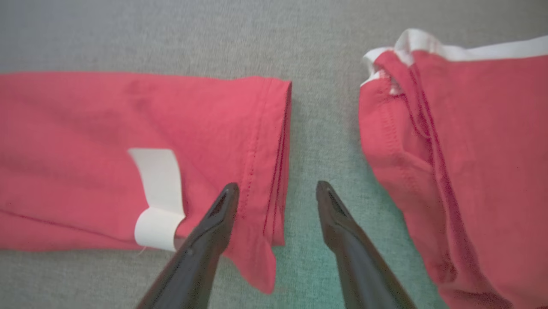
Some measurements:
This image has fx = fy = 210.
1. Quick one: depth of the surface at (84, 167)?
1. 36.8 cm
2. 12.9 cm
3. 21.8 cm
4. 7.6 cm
2. 12.9 cm
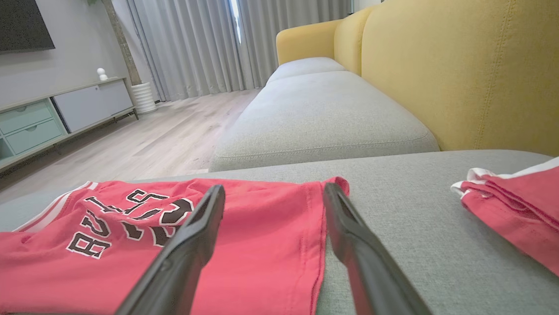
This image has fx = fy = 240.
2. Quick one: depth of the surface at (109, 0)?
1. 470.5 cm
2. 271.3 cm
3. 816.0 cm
2. 271.3 cm
